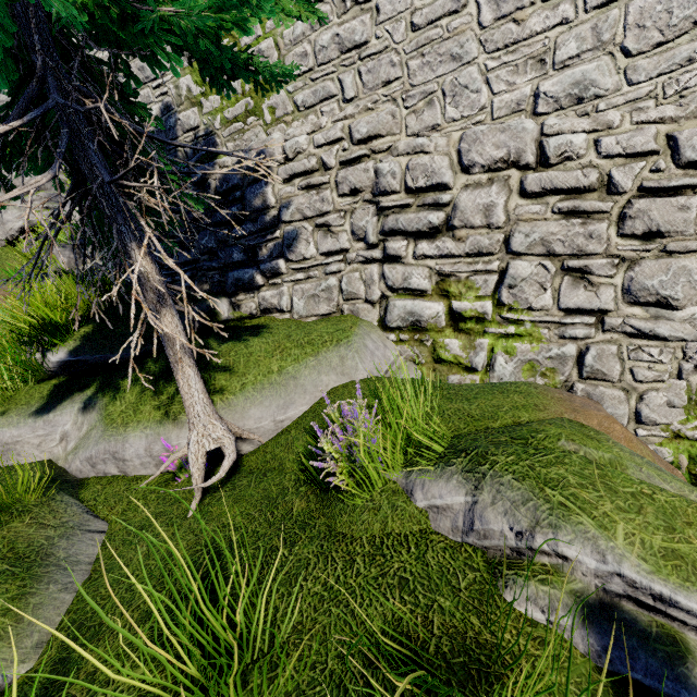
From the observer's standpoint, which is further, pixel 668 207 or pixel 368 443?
pixel 668 207

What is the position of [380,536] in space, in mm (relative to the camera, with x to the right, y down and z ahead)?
(215, 1257, 2332)

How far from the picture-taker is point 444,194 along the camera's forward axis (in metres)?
4.70

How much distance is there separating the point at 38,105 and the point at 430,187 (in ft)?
14.4

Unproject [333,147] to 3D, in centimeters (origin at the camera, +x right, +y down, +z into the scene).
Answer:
(-22, -307, 532)

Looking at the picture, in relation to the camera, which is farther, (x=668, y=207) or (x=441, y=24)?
(x=441, y=24)

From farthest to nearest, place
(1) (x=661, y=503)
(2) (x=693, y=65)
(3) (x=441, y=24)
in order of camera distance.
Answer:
(3) (x=441, y=24) → (2) (x=693, y=65) → (1) (x=661, y=503)

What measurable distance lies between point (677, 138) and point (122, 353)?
25.0 ft

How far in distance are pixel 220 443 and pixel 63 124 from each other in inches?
124

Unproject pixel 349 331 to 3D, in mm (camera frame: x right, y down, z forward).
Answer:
(8, -237, 4883)

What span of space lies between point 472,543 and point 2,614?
10.2 feet

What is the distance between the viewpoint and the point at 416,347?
17.3ft

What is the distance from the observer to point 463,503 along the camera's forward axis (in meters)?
2.10

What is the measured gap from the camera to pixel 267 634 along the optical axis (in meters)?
1.84

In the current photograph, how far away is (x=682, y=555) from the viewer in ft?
5.17

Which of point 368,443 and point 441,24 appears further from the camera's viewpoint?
point 441,24

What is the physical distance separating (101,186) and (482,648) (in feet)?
13.9

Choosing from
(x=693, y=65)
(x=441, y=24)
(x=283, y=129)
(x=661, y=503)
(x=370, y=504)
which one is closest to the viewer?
(x=661, y=503)

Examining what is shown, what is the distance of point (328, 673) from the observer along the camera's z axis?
1647 mm

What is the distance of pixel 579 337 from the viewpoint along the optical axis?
4.43 meters

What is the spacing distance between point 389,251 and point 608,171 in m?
2.73

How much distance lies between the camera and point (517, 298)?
15.2 feet

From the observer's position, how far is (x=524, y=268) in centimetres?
450
